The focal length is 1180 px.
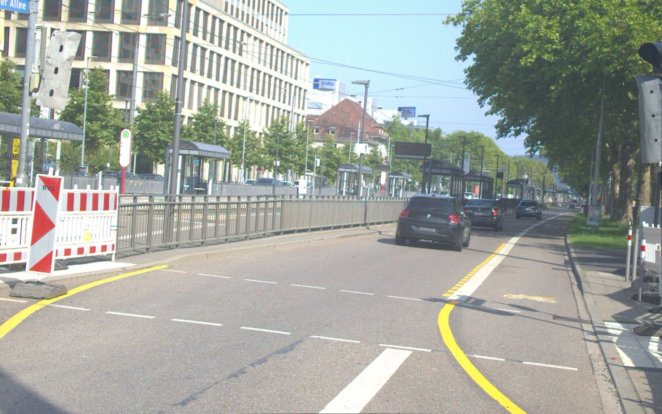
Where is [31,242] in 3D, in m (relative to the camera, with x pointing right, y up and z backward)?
(-3.64, -0.48, -14.46)

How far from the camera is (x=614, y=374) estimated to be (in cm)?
993

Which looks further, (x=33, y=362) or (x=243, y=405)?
(x=33, y=362)

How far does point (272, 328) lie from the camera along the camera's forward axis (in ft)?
34.5

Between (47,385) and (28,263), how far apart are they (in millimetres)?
6888

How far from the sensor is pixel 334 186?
104 ft

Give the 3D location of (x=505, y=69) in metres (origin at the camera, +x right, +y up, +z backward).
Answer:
(6.57, 4.93, -43.89)

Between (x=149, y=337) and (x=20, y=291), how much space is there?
9.92ft

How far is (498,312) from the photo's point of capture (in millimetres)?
13984

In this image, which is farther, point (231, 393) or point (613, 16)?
point (613, 16)

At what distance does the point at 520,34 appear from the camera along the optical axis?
139 feet

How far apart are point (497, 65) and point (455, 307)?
30788 mm

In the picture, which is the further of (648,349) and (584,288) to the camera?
(584,288)

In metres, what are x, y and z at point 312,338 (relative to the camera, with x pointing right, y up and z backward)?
(-0.14, -1.18, -10.33)

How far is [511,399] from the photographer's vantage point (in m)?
8.22

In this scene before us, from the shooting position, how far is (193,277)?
14542 mm

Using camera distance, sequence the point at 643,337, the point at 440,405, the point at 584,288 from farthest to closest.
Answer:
1. the point at 584,288
2. the point at 643,337
3. the point at 440,405

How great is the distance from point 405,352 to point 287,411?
284cm

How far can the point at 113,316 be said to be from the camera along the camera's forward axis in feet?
34.9

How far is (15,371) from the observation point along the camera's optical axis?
7.73m

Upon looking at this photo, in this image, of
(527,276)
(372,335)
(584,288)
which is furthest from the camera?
(527,276)

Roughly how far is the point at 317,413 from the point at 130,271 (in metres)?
7.80

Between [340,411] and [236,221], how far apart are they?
52.1ft
